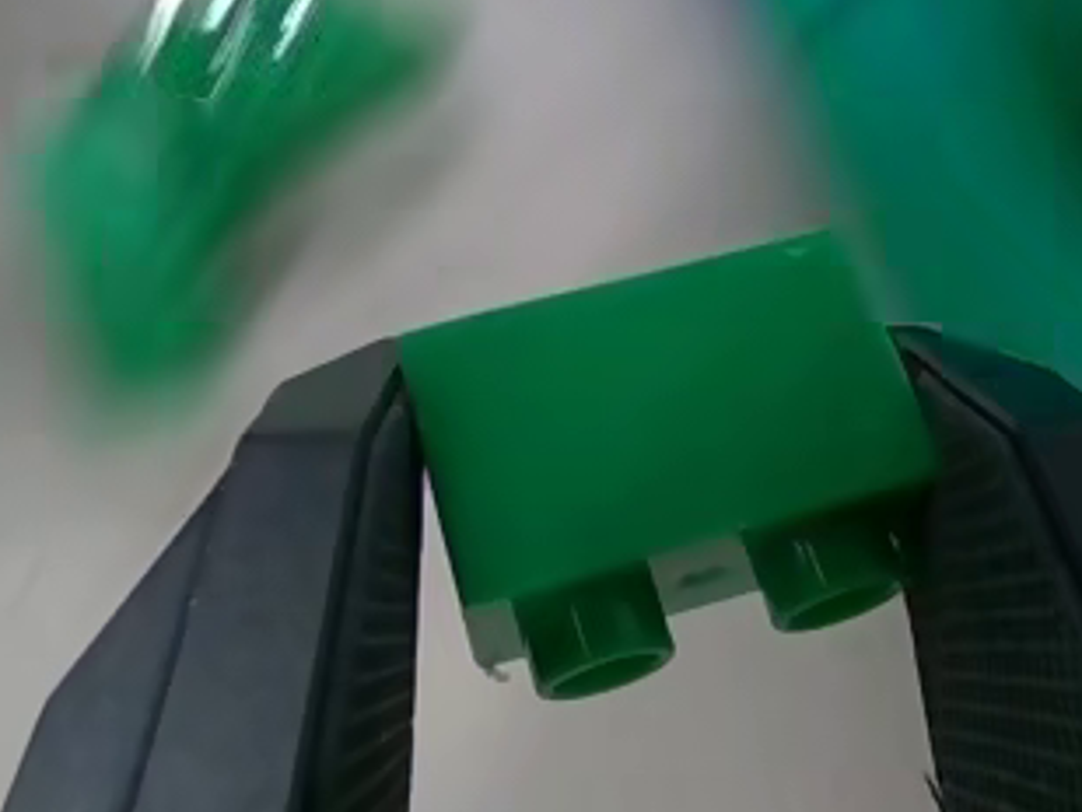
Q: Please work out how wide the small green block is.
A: ~2.2 centimeters
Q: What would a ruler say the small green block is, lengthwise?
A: ~3.1 centimeters
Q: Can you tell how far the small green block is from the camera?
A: ~8.7 centimeters
